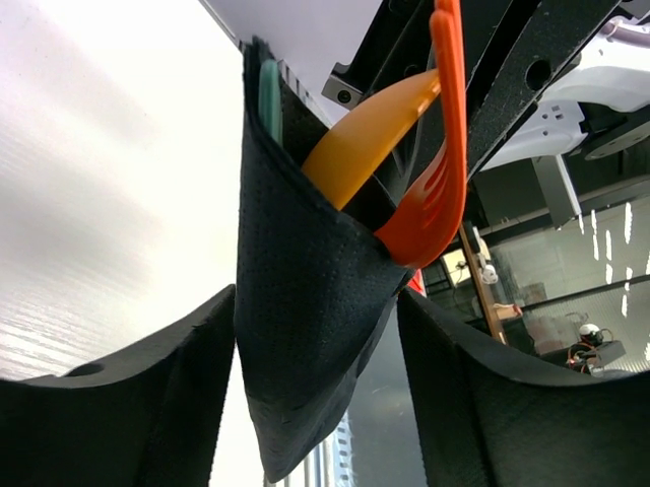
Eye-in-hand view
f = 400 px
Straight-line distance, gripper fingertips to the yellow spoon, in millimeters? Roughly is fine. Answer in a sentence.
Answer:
Distance is 95 mm.
